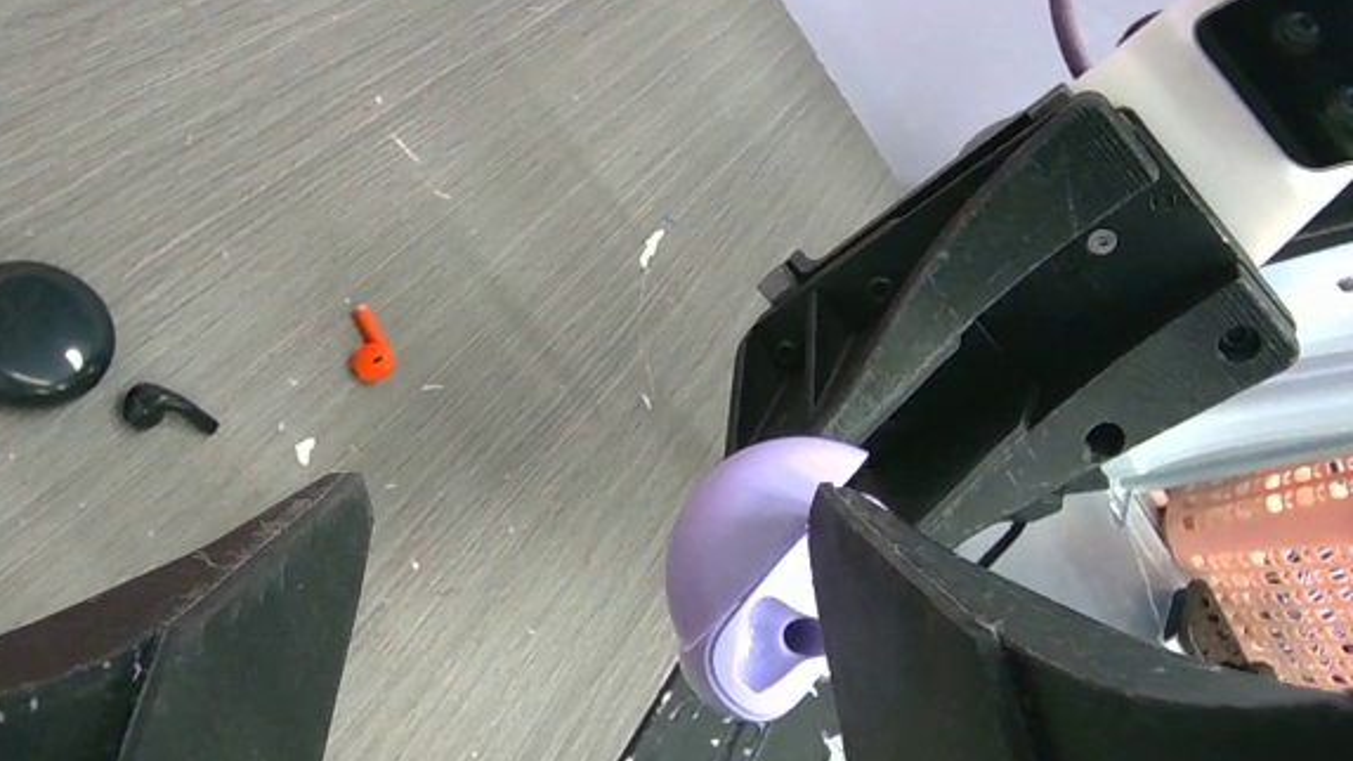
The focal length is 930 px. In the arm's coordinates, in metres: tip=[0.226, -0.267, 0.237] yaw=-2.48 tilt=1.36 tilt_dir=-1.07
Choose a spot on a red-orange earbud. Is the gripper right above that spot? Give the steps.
Red-orange earbud: pixel (374, 362)
Going straight down, the gripper lands at: (193, 650)
Gap right in the picture ≈ 0.048 m
Gap up in the picture ≈ 0.117 m
Picture right, in the arm's axes = (cos(yaw), sin(yaw)) = (cos(-2.48), sin(-2.48)) = (-0.789, -0.614)
Picture up, in the arm's axes = (-sin(yaw), cos(yaw)) = (0.614, -0.789)
Move = gap right * picture right + gap up * picture up = 0.048 * (-0.789, -0.614) + 0.117 * (0.614, -0.789) = (0.034, -0.122) m
Goal = tip + move = (0.226, -0.267) + (0.034, -0.122) = (0.260, -0.389) m
Length of the move = sqrt(0.034^2 + (-0.122)^2) = 0.127 m
Lined up (within 0.02 m)? 0.127 >= 0.02, so no
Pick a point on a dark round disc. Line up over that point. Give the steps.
Dark round disc: pixel (27, 334)
Going straight down, the gripper lands at: (193, 650)
Gap right in the picture ≈ -0.073 m
Gap up in the picture ≈ 0.086 m
Picture right, in the arm's axes = (cos(yaw), sin(yaw)) = (cos(-2.48), sin(-2.48)) = (-0.789, -0.614)
Picture up, in the arm's axes = (-sin(yaw), cos(yaw)) = (0.614, -0.789)
Move = gap right * picture right + gap up * picture up = -0.073 * (-0.789, -0.614) + 0.086 * (0.614, -0.789) = (0.110, -0.023) m
Goal = tip + move = (0.226, -0.267) + (0.110, -0.023) = (0.336, -0.290) m
Length of the move = sqrt(0.110^2 + (-0.023)^2) = 0.112 m
Lined up before moving (within 0.02 m)? 0.112 >= 0.02, so no
